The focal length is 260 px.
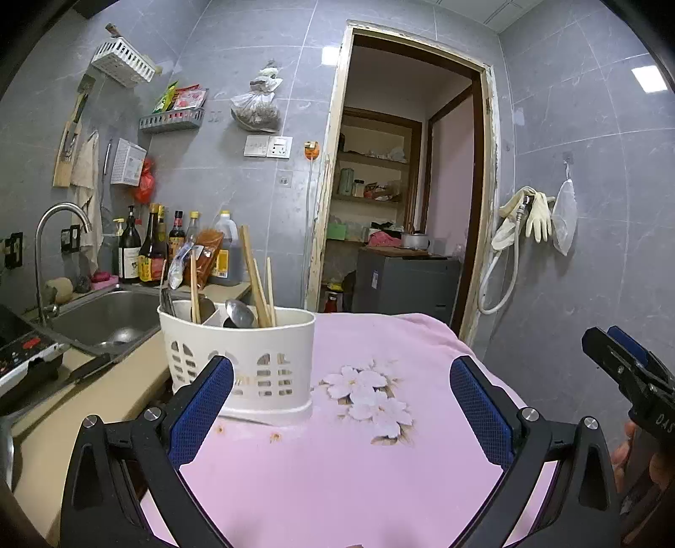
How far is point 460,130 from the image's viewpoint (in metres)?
1.40

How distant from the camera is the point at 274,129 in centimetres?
78.6

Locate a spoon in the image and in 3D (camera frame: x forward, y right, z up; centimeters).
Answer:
[238, 314], at (24.7, -10.1, -3.1)

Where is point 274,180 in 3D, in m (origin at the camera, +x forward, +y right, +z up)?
(0.848, -0.230, 0.370)

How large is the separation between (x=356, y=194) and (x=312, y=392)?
204.3cm

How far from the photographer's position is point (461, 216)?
145.6 centimetres

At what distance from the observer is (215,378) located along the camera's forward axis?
9.2cm

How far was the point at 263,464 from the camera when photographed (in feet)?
0.66

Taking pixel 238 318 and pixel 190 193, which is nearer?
pixel 238 318

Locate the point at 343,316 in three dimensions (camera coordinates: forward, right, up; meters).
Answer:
(0.642, 0.011, -0.081)

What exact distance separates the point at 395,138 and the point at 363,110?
40.9 centimetres

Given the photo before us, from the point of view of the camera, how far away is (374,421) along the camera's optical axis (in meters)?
0.28

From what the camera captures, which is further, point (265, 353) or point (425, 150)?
point (425, 150)

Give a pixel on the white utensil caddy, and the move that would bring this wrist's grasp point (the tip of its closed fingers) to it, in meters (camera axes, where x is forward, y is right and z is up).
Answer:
[241,358], offset (0.108, -0.098, -0.040)

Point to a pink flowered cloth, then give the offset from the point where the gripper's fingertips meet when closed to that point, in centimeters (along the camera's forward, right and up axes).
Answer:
(359, 464), offset (8.6, 2.1, -14.8)

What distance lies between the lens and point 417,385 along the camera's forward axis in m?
0.38

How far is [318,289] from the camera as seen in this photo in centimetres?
97.5

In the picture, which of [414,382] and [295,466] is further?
[414,382]

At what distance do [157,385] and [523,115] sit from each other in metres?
1.52

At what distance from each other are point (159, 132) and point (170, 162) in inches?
6.39
